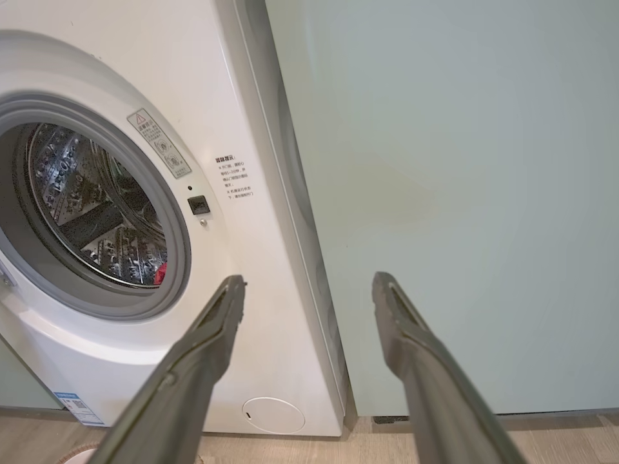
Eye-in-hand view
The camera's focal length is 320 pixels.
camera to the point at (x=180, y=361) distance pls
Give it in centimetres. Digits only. 7
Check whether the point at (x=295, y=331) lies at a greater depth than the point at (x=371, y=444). no
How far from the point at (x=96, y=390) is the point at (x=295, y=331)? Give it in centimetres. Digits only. 45
